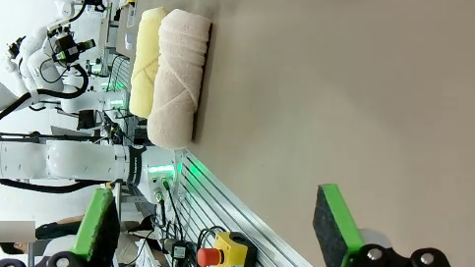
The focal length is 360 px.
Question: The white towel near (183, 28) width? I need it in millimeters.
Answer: Around 71 millimeters, I'd say.

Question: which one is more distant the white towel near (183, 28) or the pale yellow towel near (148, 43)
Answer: The pale yellow towel is the farther one.

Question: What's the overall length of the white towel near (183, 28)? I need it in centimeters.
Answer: Roughly 21.5 centimeters at its longest.

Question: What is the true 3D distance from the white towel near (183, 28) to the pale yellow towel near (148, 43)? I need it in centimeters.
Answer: Approximately 18.6 centimeters.

